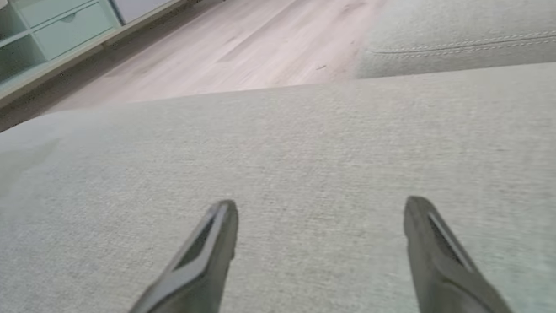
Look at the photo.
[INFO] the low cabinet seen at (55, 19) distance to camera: 2025 mm
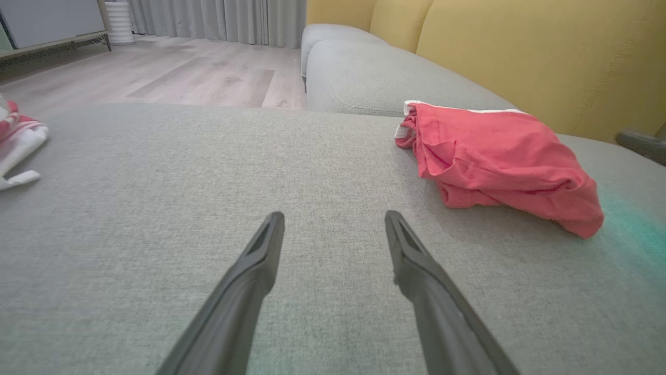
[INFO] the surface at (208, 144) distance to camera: 258 mm
